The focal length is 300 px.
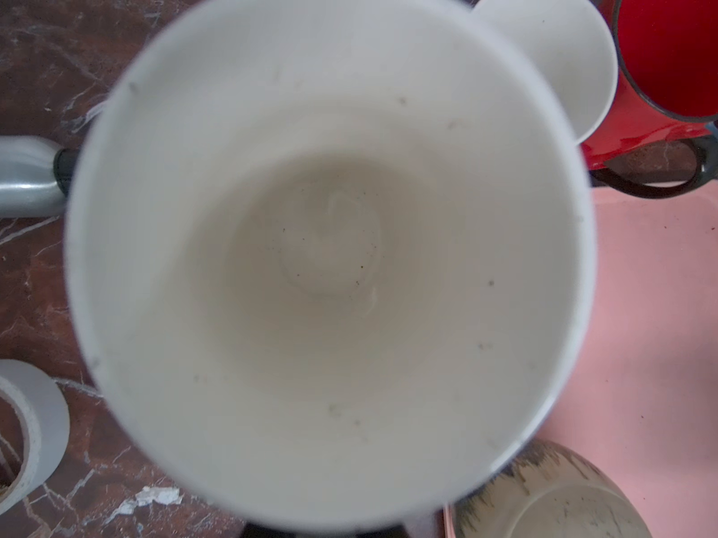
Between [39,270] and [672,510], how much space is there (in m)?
0.514

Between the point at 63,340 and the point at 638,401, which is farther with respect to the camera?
the point at 638,401

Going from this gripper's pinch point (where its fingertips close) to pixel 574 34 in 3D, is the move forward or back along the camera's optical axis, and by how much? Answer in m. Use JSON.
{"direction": "forward", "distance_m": 0.083}

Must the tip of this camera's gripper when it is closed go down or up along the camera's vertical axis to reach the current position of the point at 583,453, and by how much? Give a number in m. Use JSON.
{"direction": "down", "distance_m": 0.084}

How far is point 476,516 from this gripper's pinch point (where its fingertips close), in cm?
14.7

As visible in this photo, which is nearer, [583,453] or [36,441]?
[36,441]

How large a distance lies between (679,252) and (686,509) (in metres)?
0.191

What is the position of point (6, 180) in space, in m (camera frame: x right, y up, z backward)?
(-0.214, 0.050, -0.165)

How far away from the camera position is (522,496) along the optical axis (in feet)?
0.571

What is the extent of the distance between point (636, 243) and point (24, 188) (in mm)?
440

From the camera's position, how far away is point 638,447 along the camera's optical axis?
259 millimetres

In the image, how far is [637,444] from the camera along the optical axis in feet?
0.850

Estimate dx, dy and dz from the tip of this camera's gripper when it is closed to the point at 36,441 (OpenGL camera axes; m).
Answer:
(-0.199, -0.053, -0.083)

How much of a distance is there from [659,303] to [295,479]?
0.329m

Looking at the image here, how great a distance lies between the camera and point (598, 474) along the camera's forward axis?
0.187 metres

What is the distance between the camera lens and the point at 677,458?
0.264 meters

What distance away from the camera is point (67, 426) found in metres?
0.199

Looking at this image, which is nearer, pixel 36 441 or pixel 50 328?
pixel 36 441

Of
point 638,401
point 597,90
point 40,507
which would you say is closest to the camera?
point 597,90

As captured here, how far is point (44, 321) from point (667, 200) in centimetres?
49.3

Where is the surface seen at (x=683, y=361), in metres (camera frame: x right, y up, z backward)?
(0.260, -0.070, -0.267)

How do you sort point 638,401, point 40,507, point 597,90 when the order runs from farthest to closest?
point 638,401, point 40,507, point 597,90

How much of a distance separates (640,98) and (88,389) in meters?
0.385

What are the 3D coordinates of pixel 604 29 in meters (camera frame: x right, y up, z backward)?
(0.128, 0.118, -0.170)

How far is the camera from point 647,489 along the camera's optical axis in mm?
259

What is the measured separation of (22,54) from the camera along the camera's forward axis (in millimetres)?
203

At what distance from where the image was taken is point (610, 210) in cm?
26.2
